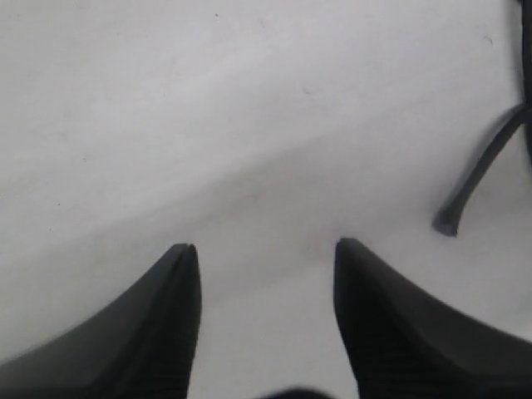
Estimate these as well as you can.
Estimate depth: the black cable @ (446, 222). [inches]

10.7 inches.

